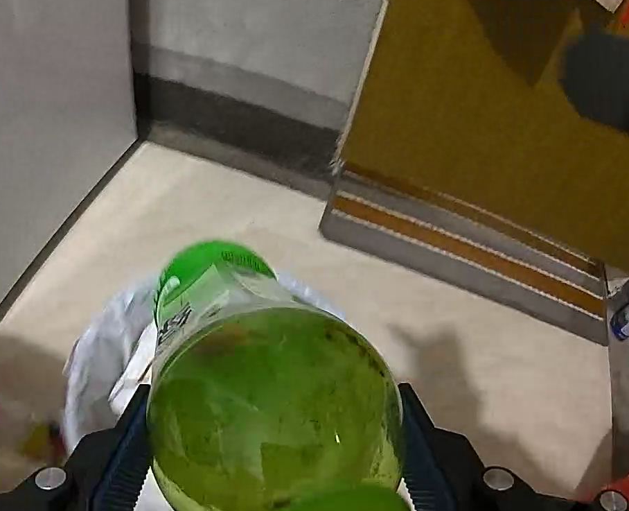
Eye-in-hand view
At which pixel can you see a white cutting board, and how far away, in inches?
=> not in view
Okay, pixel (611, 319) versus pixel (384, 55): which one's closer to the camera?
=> pixel (384, 55)
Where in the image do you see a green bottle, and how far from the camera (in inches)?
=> (269, 410), 3 inches
